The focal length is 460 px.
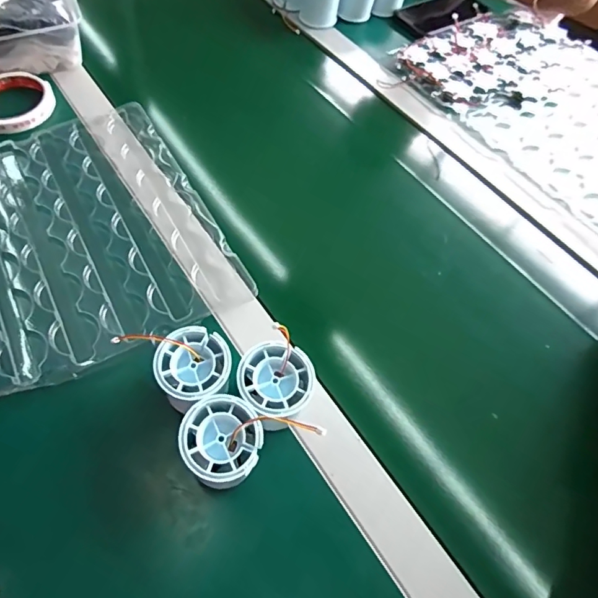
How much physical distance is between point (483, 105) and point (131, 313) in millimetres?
500

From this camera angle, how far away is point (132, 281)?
399 mm

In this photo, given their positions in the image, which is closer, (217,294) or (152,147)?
(217,294)

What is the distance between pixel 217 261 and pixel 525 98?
45.7cm

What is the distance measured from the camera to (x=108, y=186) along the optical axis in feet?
1.488

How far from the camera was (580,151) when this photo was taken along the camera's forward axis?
1.873 feet

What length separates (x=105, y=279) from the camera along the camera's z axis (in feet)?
1.304

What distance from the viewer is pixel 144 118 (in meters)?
0.508

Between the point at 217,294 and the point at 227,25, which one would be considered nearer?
the point at 217,294

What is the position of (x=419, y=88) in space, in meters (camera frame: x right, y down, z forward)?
(0.149, -0.271, 0.598)

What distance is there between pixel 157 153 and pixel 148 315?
0.689ft

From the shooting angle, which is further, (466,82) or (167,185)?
(466,82)

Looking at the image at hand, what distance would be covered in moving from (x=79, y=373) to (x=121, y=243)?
129 mm

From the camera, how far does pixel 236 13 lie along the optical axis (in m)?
1.302

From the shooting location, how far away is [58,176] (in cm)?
45.0

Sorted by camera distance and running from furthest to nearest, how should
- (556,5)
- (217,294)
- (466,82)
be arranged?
(556,5), (466,82), (217,294)

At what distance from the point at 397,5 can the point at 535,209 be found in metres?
0.378

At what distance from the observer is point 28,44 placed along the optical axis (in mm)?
493

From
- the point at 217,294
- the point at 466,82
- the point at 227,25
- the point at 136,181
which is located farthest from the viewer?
the point at 227,25

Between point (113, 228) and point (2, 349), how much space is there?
0.482ft

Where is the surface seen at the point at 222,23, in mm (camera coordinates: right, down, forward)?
(-239, -840, 1336)

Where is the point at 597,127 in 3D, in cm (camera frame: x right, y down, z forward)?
(35.7, -21.2, 59.9)

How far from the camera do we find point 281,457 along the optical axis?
372 mm
